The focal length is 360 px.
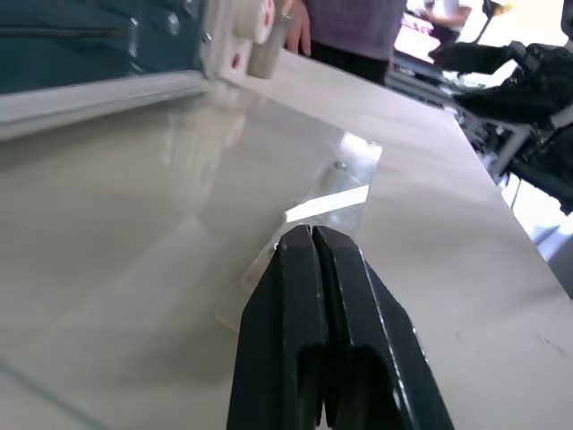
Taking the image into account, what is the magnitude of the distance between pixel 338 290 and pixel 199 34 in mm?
304

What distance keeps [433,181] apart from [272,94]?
0.218 meters

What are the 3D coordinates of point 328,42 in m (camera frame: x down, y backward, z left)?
(-0.470, -0.946, -0.112)

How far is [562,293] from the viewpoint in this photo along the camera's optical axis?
0.270 metres

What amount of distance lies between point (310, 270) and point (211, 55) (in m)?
0.295

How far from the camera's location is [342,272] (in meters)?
0.069

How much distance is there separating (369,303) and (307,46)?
3.096 feet

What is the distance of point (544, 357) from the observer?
0.201 meters

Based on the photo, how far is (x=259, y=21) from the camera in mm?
294

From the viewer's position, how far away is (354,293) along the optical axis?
6.5 centimetres

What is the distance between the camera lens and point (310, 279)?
2.70 inches

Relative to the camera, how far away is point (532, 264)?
0.294 metres

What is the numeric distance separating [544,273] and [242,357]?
0.316 m

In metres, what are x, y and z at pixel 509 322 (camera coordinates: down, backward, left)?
(0.066, -0.218, -0.140)

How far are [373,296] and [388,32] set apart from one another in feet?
3.445

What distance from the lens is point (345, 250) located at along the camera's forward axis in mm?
77

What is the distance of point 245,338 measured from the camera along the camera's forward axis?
0.208ft

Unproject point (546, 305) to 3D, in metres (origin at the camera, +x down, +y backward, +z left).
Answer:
(0.064, -0.247, -0.185)
